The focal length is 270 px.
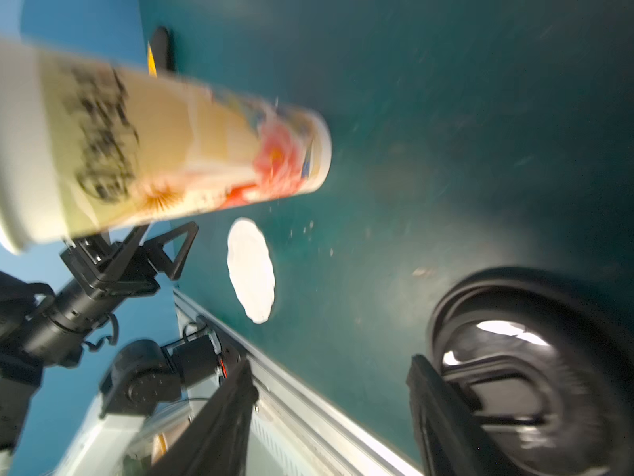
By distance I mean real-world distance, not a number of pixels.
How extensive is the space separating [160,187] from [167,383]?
1.187 feet

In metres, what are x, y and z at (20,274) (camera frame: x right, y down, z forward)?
(-0.574, 0.065, 0.531)

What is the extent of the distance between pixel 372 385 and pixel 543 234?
0.492ft

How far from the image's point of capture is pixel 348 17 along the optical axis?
0.590 feet

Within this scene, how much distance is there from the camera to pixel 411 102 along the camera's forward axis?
0.505 ft

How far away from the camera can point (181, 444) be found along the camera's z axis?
2.66 inches

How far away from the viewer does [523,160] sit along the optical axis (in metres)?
0.12

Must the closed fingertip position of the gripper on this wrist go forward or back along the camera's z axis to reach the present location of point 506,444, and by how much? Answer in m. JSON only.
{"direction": "back", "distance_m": 0.035}

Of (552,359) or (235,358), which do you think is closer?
(552,359)

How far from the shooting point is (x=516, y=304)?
0.404 ft

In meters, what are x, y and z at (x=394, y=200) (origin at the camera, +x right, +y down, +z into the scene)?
(0.050, -0.023, 0.171)

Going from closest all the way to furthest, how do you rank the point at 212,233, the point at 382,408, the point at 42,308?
the point at 382,408 < the point at 42,308 < the point at 212,233

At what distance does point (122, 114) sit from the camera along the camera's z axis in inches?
4.63

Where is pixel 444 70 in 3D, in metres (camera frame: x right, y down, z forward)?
(0.068, -0.083, 0.138)

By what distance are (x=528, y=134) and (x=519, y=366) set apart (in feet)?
0.32

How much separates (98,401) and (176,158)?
406 mm

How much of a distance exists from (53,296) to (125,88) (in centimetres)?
30.3

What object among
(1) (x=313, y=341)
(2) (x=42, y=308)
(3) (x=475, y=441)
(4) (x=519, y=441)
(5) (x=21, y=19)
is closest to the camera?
(3) (x=475, y=441)

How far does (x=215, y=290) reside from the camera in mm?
438

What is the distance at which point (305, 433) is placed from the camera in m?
0.28

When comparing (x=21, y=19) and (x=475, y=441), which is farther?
(x=21, y=19)

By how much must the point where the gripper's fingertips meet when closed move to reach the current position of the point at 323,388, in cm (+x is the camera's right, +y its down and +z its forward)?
(0.0, 8.1, 15.7)

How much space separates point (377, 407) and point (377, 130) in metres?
0.19

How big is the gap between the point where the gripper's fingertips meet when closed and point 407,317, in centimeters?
9.5

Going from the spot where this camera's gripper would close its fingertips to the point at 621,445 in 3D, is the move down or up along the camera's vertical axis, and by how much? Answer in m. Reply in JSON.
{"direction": "down", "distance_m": 0.025}

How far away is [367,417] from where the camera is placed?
0.21 m

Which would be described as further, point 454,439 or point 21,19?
point 21,19
